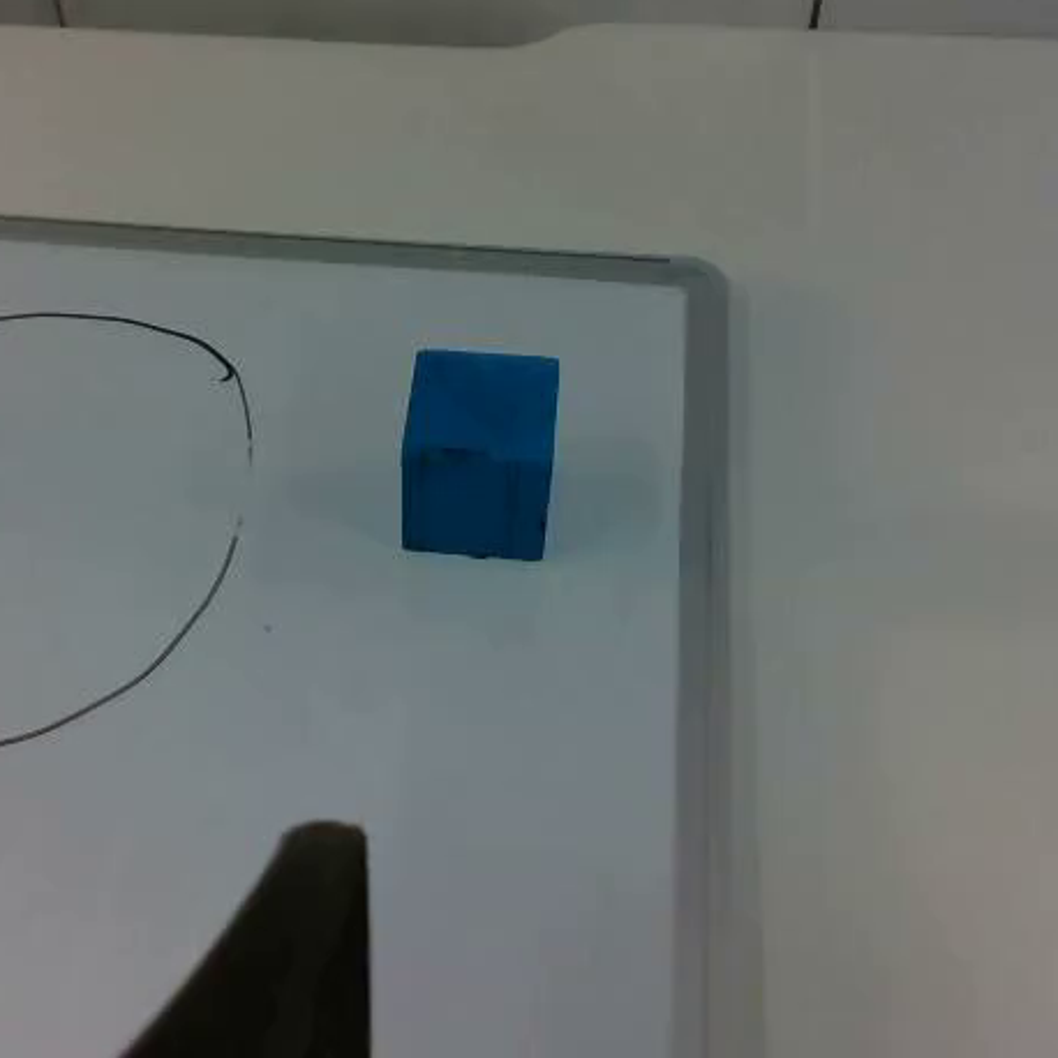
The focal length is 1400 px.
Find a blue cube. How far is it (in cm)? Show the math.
Position in the image: (483, 410)
Edges: (469, 556), (485, 355)
Size in pixels = √((485 − 469)² + (556 − 355)²) = 202 px
True size ≈ 6.8 cm
Distance from the camera = focal length × true size / size in pixels = 1400 × 6.8 / 202 = 47.1 cm
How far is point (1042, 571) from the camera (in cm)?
47.8
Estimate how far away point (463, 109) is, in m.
0.671
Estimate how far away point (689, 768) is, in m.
0.427
